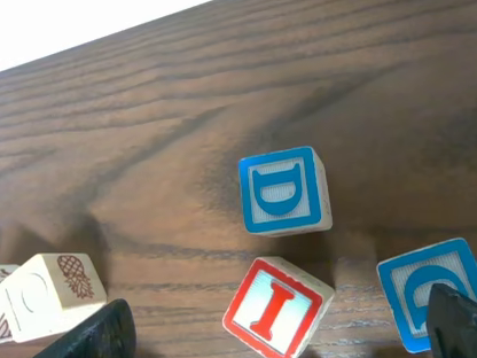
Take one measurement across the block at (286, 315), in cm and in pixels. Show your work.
True size ≈ 3.1 cm
Edges: (239, 288), (313, 331)
Apparent size = √((313 - 239)² + (331 - 288)²) = 86 px
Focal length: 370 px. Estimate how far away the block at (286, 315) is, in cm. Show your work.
Depth = focal length × true size / apparent size = 370 × 3.1 / 86 = 13.3 cm
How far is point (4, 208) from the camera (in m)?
0.22
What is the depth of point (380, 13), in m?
0.17
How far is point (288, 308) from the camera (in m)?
0.13
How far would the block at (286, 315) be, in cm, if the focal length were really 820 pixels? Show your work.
Depth = focal length × true size / apparent size = 820 × 3.1 / 86 = 29.6 cm
